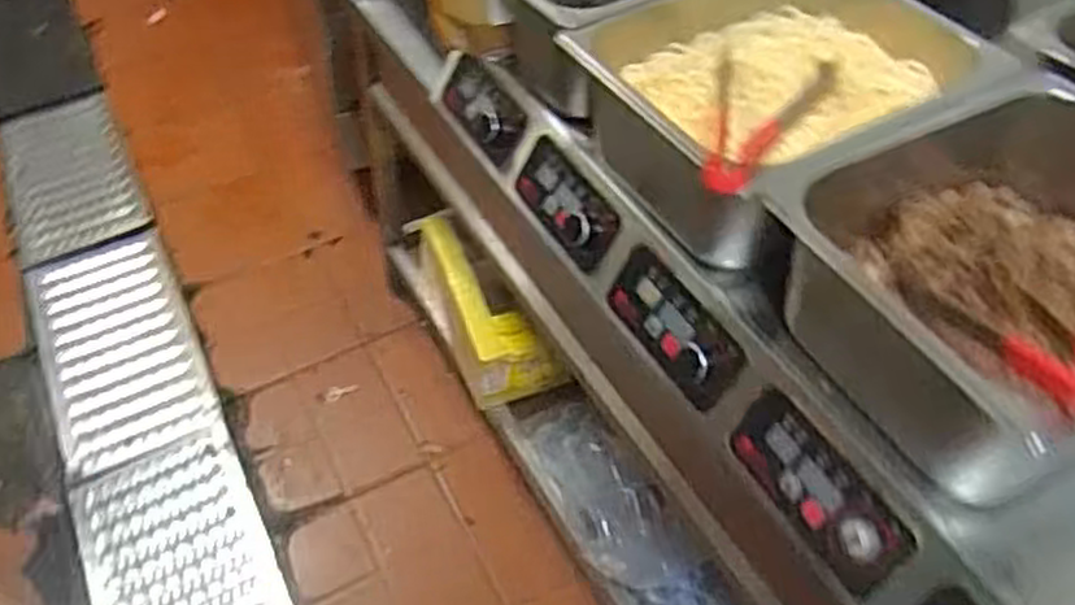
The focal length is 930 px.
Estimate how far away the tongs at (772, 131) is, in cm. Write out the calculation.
Opposite edges: (726, 55), (726, 195)
Actual span ≈ 11.8 cm
Apparent span = 195 - 55 = 140 px
Depth = focal length × actual span / apparent span = 930 × 11.8 / 140 = 78.4 cm
